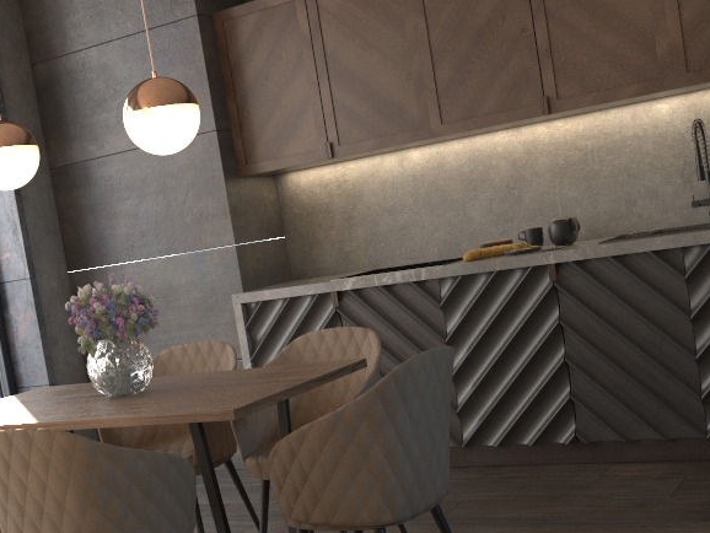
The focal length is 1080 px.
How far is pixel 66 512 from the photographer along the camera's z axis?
2672 mm

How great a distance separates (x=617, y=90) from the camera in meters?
4.79

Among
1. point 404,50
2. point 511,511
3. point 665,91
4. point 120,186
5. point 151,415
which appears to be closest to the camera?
point 151,415

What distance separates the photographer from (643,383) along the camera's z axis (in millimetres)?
4632

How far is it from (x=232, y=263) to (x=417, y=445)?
292 centimetres

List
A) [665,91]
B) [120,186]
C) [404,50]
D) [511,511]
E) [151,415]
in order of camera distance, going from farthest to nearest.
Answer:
[120,186]
[404,50]
[665,91]
[511,511]
[151,415]

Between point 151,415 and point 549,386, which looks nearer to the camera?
point 151,415

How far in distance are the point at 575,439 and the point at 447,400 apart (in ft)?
6.30

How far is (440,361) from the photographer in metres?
2.99

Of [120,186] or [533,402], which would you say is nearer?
[533,402]

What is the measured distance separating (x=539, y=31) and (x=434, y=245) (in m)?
1.26

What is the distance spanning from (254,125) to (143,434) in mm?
1994

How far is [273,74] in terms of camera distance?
5.60m

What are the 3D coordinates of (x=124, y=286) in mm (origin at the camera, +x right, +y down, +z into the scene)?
(-763, 67, 3567)

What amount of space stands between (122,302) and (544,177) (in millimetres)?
2566

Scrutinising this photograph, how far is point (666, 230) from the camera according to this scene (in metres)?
4.98

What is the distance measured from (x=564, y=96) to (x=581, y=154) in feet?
1.42

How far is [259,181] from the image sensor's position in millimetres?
5932

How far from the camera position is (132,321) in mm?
3465

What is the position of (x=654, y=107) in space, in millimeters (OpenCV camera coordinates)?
(1368, -726, 5070)

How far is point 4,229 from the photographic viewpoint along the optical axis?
5.97 metres

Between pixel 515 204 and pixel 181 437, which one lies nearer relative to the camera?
pixel 181 437

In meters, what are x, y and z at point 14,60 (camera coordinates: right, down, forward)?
(-1.91, -1.15, 6.07)
